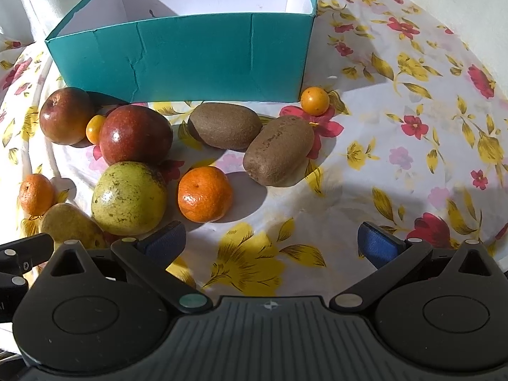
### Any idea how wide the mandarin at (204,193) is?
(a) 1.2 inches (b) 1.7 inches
b

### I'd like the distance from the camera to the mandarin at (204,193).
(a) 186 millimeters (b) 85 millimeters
a

